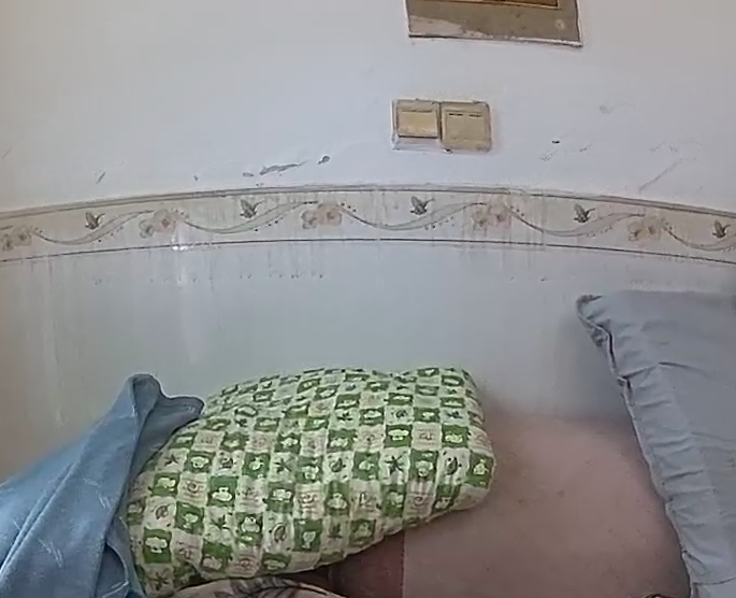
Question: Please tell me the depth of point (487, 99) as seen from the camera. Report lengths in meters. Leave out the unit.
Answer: 1.158

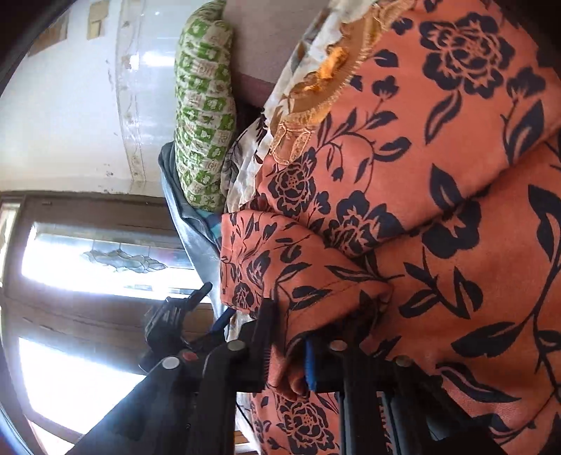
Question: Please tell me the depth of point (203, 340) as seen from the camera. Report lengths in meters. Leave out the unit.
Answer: 0.332

